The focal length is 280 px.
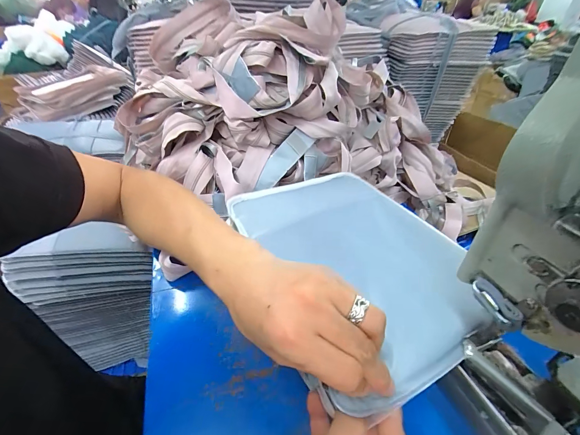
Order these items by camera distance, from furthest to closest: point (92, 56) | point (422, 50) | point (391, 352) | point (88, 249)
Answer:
point (92, 56) → point (422, 50) → point (88, 249) → point (391, 352)

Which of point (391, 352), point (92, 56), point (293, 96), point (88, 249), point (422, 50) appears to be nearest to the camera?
point (391, 352)

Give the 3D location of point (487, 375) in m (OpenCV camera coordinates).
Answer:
(0.152, 0.122, 0.212)

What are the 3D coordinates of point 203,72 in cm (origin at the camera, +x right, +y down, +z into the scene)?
(-14.6, -24.5, 46.4)

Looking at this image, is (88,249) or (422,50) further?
(422,50)

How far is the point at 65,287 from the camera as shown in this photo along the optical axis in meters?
0.584

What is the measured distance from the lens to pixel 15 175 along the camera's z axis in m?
0.234

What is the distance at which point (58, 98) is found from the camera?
925mm

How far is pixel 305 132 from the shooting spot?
0.472 metres

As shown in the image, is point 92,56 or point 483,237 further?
point 92,56

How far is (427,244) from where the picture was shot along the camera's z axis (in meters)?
0.313

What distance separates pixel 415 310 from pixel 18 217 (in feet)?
1.211

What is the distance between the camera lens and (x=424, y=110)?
0.847 meters

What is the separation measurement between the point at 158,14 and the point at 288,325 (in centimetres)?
84.0

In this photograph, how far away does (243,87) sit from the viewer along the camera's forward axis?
1.437ft

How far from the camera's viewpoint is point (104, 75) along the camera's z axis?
103.8 centimetres

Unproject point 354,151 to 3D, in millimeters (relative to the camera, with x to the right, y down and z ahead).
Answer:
(128, -131, 548)

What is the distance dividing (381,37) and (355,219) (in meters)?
0.641

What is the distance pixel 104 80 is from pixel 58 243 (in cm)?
76.7

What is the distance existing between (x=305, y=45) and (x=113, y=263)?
0.596 m

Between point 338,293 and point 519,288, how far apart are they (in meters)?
0.111

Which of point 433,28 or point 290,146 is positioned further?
point 433,28

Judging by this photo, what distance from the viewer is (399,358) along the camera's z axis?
9.14 inches
